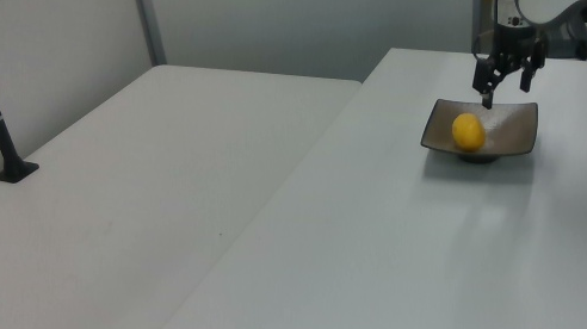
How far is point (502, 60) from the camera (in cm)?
129.8
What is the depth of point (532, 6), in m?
1.086
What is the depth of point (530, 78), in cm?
137.1
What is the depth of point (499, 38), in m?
1.272
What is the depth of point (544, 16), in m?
1.087
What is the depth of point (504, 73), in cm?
131.2
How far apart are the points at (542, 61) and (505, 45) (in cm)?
12.3
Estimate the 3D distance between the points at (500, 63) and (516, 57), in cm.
3.6
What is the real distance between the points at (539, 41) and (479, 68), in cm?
13.1
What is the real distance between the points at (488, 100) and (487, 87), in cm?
3.8
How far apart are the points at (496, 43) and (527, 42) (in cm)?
5.3
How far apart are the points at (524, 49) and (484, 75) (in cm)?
8.0
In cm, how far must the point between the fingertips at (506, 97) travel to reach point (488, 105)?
5.1
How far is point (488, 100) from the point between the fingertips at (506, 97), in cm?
5.5
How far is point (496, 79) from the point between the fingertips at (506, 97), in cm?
7.6
